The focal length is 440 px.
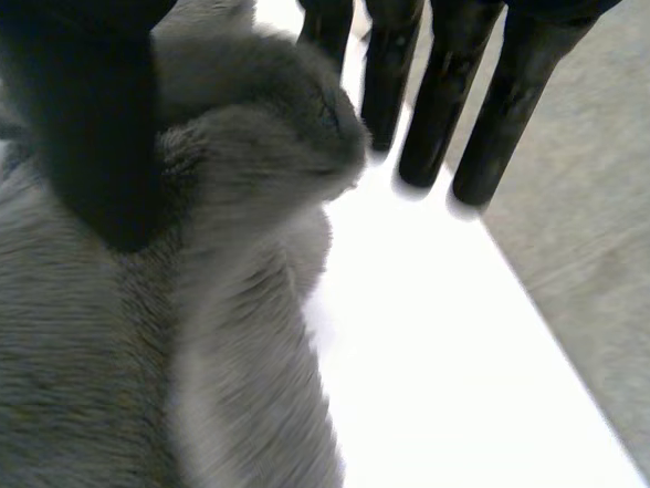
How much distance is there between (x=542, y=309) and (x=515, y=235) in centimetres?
11.1

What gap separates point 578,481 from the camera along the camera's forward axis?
0.392 metres

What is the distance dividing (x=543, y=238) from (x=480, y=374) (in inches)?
12.53

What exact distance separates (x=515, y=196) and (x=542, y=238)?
0.073m

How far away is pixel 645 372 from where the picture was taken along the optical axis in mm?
526

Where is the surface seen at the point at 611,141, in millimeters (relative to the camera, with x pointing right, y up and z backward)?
(375, 134, -570)

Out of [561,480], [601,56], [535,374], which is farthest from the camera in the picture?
[601,56]

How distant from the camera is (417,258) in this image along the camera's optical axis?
0.428 meters

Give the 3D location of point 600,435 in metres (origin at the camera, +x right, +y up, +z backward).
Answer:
(0.315, -0.219, -0.499)

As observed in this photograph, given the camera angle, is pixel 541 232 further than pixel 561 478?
Yes

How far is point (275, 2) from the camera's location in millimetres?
587

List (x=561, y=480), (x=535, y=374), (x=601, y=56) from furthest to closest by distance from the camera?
1. (x=601, y=56)
2. (x=535, y=374)
3. (x=561, y=480)

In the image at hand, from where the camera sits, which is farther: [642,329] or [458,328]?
[642,329]

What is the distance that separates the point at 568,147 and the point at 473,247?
0.665ft

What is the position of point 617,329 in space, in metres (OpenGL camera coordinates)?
(0.367, -0.107, -0.548)

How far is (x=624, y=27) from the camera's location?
0.572m

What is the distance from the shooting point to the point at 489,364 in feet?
1.318

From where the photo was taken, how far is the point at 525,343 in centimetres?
50.0

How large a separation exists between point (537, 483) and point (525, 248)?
14.23 inches

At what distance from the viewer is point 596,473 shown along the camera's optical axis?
0.429 meters

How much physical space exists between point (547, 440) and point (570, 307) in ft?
0.811

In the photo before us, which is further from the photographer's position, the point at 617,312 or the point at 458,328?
the point at 617,312

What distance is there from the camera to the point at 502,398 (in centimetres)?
38.2
